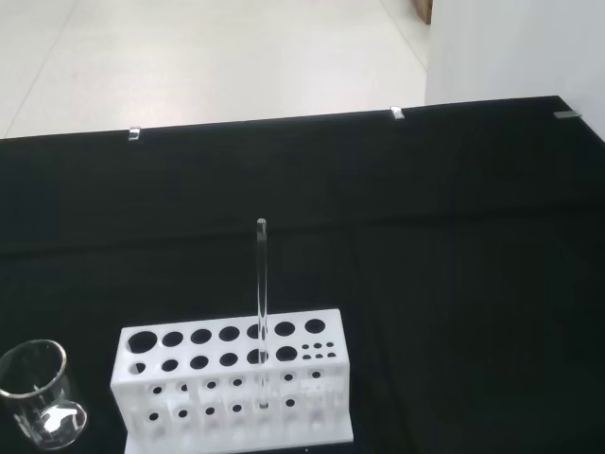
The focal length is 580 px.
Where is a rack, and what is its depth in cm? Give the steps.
Position in the image: (232, 388)
Edge pixels: (114, 395), (348, 375)
Size in pixels = √((348 − 114)² + (395 − 375)²) = 235 px
Physical size ≈ 22.5 cm
Depth = focal length × physical size / size in pixels = 580 × 22.5 / 235 = 55.5 cm
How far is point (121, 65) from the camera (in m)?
3.025
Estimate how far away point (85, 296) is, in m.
0.757
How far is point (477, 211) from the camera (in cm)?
87.9
